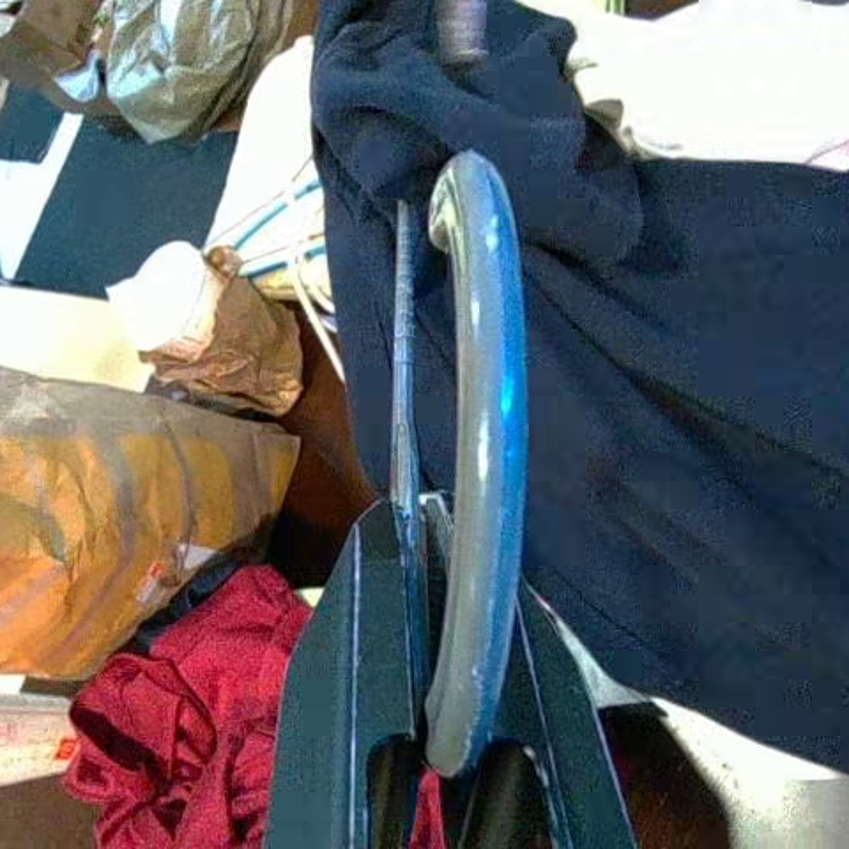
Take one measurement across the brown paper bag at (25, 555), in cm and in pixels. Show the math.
Real span ≈ 15.9 cm
Endpoints: (0, 671), (63, 382)
Span in pixels = sqrt((63 - 0)^2 + (671 - 382)^2) = 296 px
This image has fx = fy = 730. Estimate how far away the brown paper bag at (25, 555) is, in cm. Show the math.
Depth = focal length * real span / span in pixels = 730 * 15.9 / 296 = 39.2 cm
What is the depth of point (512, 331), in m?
0.06
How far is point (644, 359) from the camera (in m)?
0.23
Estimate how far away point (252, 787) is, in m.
0.37
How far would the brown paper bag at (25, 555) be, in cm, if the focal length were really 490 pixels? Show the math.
Depth = focal length * real span / span in pixels = 490 * 15.9 / 296 = 26.3 cm
